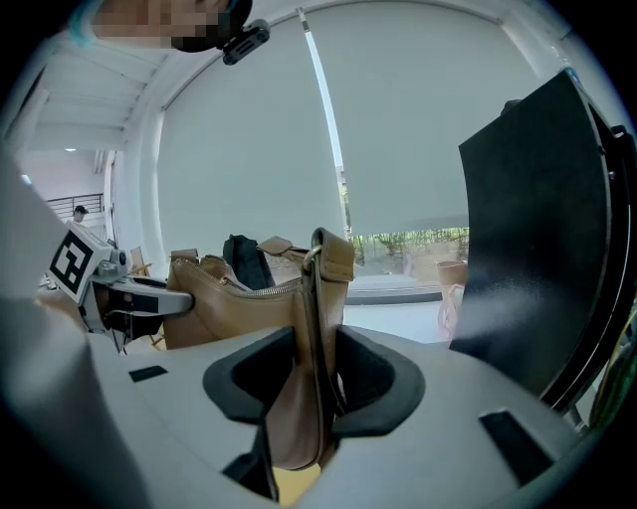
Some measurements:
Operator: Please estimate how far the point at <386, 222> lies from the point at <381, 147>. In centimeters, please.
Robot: Around 33cm, point to point.
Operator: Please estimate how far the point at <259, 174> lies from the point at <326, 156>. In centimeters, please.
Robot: Around 37cm, point to point.
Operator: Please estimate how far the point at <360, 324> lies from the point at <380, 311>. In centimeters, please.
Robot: Around 14cm, point to point.
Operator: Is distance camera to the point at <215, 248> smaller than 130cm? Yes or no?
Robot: yes
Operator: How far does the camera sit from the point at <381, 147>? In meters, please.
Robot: The depth is 0.54m.
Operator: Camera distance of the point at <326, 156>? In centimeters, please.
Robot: Depth: 63cm.
